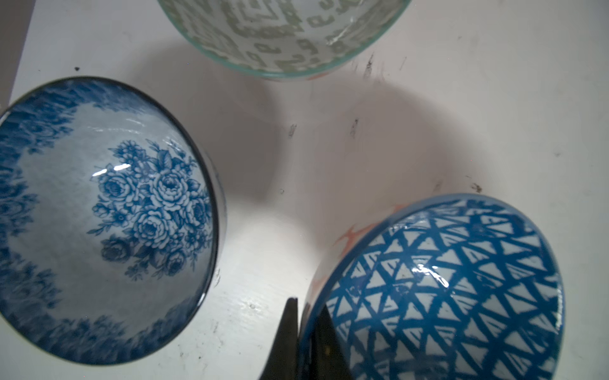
Question: How far is the blue triangle bowl seen at 445,289 from me, looking through this camera?
Answer: 11.7 centimetres

Question: Depth estimate for the surface at 55,181, please.
Answer: 11.8 centimetres

Question: Estimate how far from the lens the surface at 365,45 is.
Answer: 8.0 centimetres

Question: Estimate how far from the lens the surface at 146,26 is.
Answer: 14.3 centimetres

Question: Tell me the distance from the camera to the surface at 411,273.
Answer: 12.0 centimetres

Question: How far does the camera sit from the surface at 556,149?
Answer: 12.6 centimetres

Question: Distance to the surface at 121,45 exceeds distance to the surface at 468,300 by how much?
Answer: 3.4 centimetres

